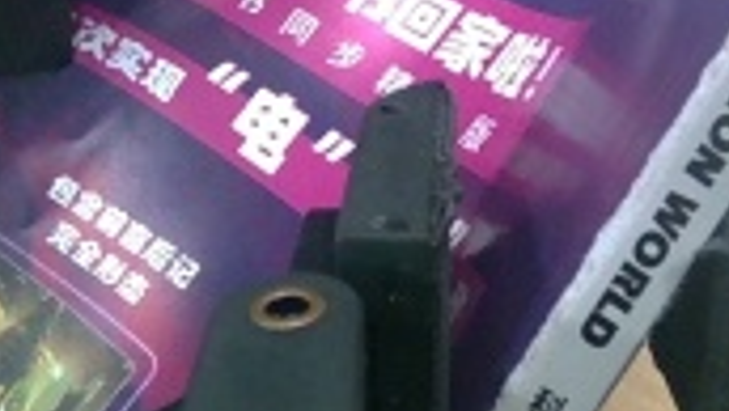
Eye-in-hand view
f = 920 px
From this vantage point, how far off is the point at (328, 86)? 146 mm
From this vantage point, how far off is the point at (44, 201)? 158 mm
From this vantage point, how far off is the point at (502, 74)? 137 mm
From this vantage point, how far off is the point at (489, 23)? 139 mm
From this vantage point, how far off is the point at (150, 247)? 154 mm
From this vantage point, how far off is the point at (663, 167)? 69 mm
